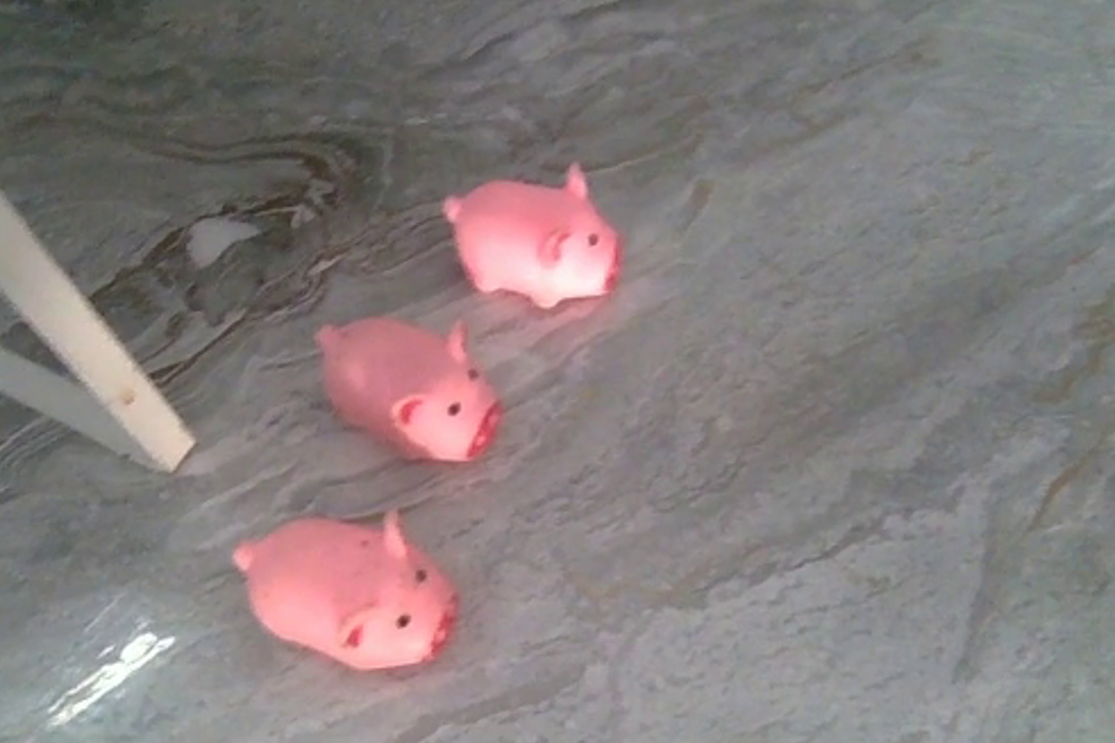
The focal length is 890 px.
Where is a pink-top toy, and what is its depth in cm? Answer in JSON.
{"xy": [537, 241], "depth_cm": 24.0}
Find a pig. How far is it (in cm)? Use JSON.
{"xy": [409, 385], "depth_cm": 21.8}
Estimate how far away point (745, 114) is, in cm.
29.2
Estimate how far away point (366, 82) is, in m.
0.305
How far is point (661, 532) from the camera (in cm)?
22.6
